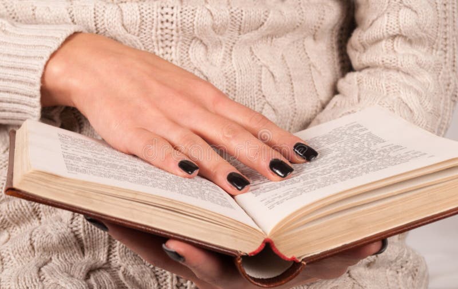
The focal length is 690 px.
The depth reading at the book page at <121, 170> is 38.5 cm.
